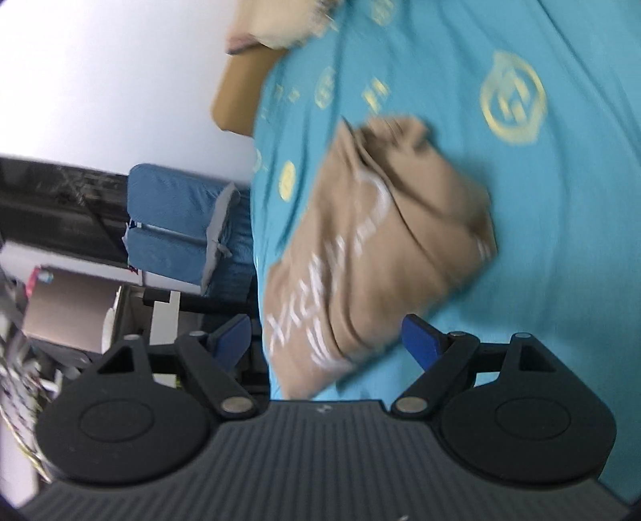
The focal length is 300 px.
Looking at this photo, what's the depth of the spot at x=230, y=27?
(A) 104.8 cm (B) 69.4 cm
B
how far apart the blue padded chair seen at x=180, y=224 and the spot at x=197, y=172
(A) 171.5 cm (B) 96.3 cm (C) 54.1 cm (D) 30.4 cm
D
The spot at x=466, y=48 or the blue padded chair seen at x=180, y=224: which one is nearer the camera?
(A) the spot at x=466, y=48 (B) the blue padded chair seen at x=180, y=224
A
